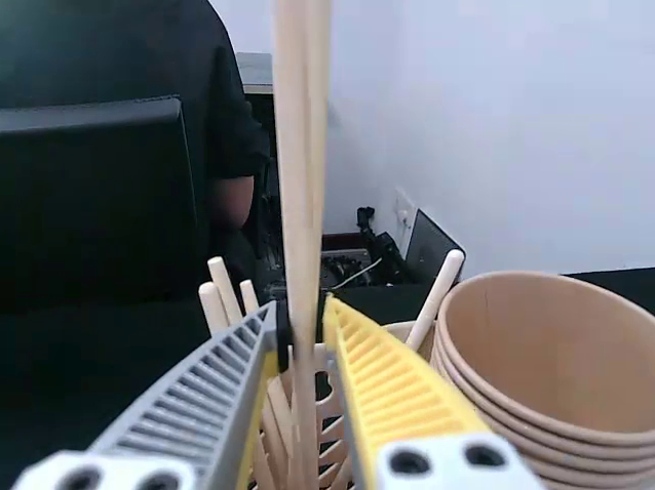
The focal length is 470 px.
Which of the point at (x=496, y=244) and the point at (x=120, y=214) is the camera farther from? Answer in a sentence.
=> Of the point at (x=496, y=244) and the point at (x=120, y=214), the one sitting further away is the point at (x=496, y=244).
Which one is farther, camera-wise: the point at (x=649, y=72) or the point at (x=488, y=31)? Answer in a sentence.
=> Of the point at (x=649, y=72) and the point at (x=488, y=31), the camera is farther from the point at (x=488, y=31).
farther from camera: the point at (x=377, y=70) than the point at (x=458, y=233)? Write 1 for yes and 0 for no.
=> 1
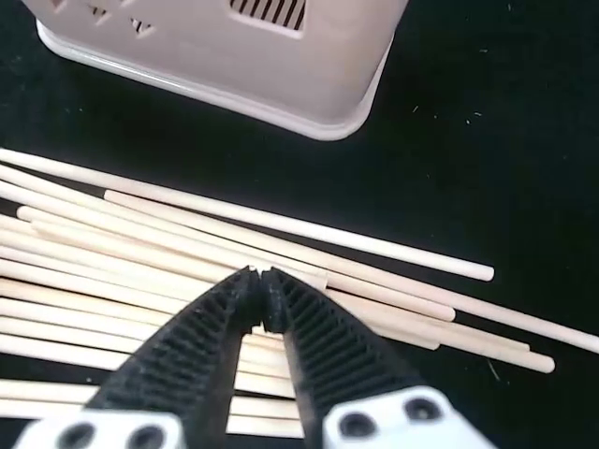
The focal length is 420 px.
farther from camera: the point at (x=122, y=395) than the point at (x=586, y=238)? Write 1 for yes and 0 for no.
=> 0
